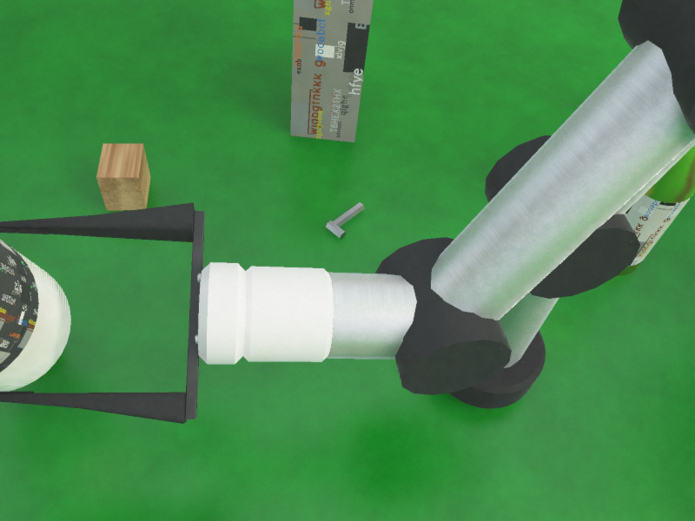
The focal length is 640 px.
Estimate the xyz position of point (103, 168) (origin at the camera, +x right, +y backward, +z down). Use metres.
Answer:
(-0.213, -0.563, -0.080)

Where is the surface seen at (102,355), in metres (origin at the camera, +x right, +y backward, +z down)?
(-0.191, -0.504, 0.074)

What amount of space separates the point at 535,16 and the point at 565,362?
0.52 meters

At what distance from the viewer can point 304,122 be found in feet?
2.15

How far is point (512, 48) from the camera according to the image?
801 mm

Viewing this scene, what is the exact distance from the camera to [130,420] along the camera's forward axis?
0.47 metres

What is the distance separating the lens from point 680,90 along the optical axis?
0.28 m

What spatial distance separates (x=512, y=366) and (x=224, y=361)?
0.771 ft

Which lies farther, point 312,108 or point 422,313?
point 312,108

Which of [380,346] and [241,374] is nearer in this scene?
[380,346]

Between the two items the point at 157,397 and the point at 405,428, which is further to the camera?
the point at 405,428

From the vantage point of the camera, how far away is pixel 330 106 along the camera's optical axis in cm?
63.7

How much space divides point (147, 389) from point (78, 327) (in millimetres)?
81

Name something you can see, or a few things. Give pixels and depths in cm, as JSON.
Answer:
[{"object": "hex key", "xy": [343, 220], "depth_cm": 60.0}, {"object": "block", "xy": [123, 176], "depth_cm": 55.9}]

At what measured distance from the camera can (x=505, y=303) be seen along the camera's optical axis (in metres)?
0.36

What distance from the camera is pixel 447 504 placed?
1.505 feet

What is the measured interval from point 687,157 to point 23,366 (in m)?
0.48

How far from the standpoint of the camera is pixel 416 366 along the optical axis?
14.26 inches
